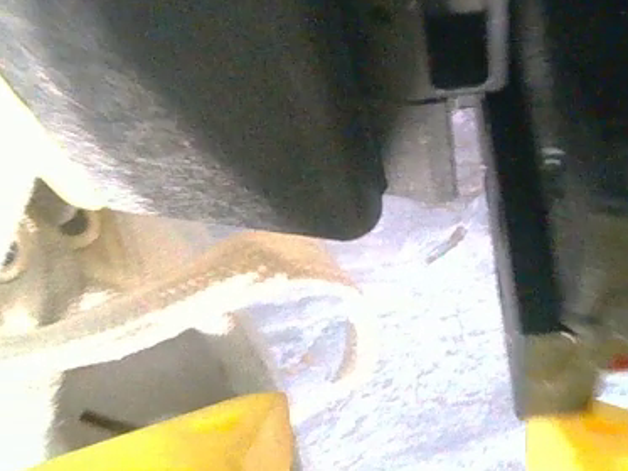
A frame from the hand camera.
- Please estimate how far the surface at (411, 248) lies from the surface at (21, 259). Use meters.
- 0.167 m
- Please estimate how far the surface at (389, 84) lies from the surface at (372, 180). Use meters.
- 0.014 m
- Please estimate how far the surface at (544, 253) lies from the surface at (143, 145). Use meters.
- 0.042 m
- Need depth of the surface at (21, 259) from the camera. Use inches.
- 5.3 in
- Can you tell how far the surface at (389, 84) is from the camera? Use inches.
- 2.9 in
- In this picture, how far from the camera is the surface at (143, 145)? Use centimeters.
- 7.0 cm
